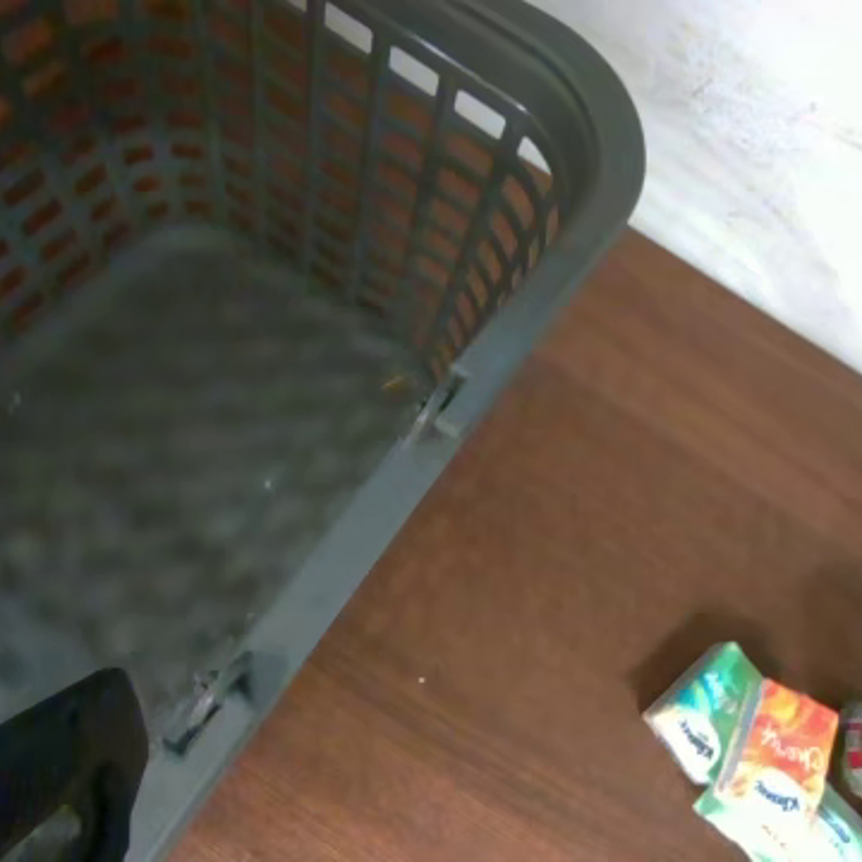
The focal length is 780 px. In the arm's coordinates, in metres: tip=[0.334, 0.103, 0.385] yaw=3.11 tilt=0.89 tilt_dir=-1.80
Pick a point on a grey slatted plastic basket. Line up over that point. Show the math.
Grey slatted plastic basket: pixel (556, 144)
Going straight down, the gripper lands at: (369, 759)
Gap right in the picture: about 0.040 m
Gap up in the picture: about 0.224 m
Picture right, in the arm's axes = (cos(yaw), sin(yaw)) = (cos(3.11), sin(3.11)) = (-1.000, 0.032)
Picture up, in the arm's axes = (-sin(yaw), cos(yaw)) = (-0.032, -1.000)
Move = gap right * picture right + gap up * picture up = 0.040 * (-1.000, 0.032) + 0.224 * (-0.032, -1.000) = (-0.047, -0.223) m
Target = tip + move = (0.334, 0.103) + (-0.047, -0.223) = (0.287, -0.120) m
Length of the move = sqrt((-0.047)^2 + (-0.223)^2) = 0.228 m
Lined up before the move (within 0.02 m)? 0.228 >= 0.02, so no
